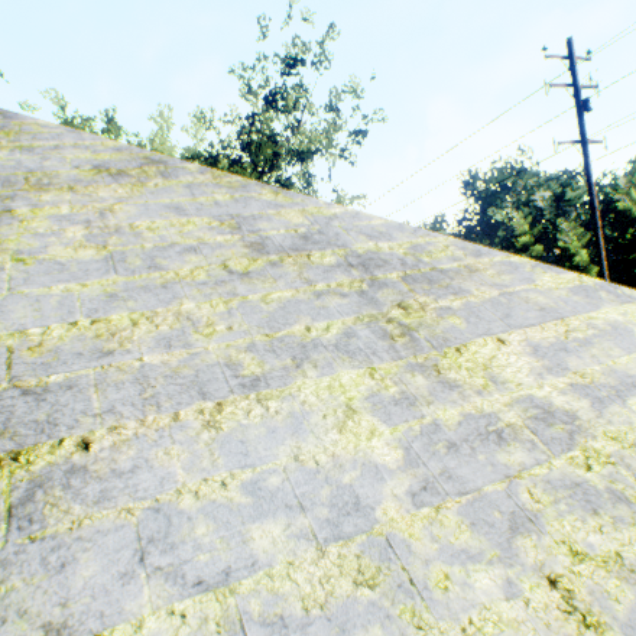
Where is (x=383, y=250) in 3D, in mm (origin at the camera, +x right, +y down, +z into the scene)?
(426, -416, 3037)

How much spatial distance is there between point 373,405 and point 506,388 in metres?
0.63

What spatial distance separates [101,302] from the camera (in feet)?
7.49

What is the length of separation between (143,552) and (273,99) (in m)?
26.5

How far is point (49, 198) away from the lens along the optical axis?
3.23 m

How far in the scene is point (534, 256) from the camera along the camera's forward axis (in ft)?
121

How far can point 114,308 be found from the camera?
225 centimetres

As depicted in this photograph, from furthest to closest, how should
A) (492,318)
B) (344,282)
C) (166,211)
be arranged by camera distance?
(166,211)
(344,282)
(492,318)

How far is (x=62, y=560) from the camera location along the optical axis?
123 cm

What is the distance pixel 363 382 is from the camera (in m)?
1.96

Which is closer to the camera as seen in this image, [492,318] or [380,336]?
[380,336]

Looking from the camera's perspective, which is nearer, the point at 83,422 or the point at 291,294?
the point at 83,422

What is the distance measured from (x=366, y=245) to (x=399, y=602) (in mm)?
2261

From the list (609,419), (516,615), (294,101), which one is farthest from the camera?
(294,101)

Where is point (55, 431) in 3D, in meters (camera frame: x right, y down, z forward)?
(-0.92, 0.40, 1.61)

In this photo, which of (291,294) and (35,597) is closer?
(35,597)

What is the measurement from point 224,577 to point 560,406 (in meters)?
1.52

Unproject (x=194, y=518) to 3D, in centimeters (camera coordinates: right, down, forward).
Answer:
(-38, 62, 137)

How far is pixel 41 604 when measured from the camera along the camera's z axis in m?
1.13

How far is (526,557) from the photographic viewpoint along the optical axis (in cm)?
135

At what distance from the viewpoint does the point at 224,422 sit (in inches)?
67.1

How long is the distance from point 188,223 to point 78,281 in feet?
2.93

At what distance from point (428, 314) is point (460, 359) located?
14.8 inches
